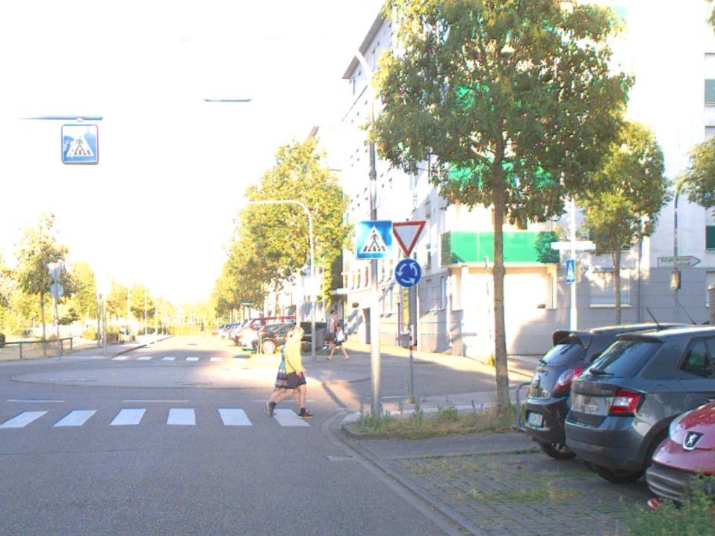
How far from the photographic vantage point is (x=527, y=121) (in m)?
17.4

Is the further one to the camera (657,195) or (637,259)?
(637,259)

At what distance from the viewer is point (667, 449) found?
9252mm

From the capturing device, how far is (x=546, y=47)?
1837cm

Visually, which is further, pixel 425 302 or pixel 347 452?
pixel 425 302

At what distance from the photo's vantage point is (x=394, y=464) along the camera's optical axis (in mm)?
14433

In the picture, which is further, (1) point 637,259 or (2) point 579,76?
(1) point 637,259

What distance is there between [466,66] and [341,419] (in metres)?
6.34

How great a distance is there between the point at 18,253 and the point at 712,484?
5122 cm

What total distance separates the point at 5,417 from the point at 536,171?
445 inches

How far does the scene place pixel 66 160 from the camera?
25983mm

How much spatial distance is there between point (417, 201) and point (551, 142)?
38.6 m

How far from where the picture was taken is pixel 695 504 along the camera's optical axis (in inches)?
272

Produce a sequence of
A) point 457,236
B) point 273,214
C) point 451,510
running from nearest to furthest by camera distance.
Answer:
point 451,510 < point 457,236 < point 273,214

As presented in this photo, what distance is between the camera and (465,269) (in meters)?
48.9

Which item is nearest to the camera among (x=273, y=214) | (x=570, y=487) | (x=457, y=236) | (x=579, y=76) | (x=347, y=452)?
(x=570, y=487)

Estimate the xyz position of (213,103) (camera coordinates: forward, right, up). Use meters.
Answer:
(19.51, -2.34, 2.54)

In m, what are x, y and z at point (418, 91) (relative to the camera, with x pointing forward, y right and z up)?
(20.08, 0.97, 2.74)

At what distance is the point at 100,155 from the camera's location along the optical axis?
2614cm

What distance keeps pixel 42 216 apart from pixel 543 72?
42.5m

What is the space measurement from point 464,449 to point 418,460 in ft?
3.76

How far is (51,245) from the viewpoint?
185 feet

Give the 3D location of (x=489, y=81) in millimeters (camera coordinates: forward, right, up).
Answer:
(17750, 1874, 2538)
